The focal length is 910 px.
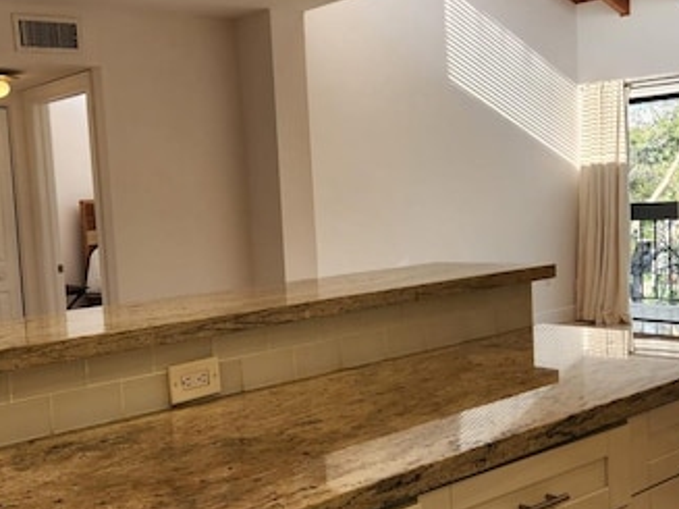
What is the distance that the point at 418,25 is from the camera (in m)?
6.91

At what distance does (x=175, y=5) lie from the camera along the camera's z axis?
4.91m

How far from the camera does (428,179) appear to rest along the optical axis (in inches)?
277

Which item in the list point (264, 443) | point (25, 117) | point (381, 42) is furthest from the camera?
point (381, 42)

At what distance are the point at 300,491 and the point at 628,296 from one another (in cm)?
739

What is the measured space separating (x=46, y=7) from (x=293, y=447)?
3776 mm

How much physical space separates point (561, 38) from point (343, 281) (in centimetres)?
648

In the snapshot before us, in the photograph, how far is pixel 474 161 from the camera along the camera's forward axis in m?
7.50

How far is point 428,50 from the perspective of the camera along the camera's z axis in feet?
23.0

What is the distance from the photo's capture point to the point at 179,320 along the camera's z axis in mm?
1806

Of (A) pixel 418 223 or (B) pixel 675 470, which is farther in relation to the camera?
(A) pixel 418 223

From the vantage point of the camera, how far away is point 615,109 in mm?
8303

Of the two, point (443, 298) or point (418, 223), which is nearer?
point (443, 298)

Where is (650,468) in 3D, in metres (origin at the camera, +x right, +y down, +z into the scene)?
(0.62, 0.43, 1.85)

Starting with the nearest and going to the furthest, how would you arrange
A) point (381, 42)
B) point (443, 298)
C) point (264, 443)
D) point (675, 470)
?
point (264, 443), point (675, 470), point (443, 298), point (381, 42)

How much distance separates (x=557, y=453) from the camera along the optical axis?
5.39 feet

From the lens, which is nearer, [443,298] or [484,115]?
[443,298]

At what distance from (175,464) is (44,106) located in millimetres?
4537

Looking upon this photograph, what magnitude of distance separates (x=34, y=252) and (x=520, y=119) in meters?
4.35

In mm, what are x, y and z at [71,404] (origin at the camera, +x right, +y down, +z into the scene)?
(-497, 277, 1651)

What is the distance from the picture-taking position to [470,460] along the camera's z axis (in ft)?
4.83

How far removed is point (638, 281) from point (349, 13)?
13.7 feet

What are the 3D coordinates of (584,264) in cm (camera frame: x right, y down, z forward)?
(222, 10, 846)
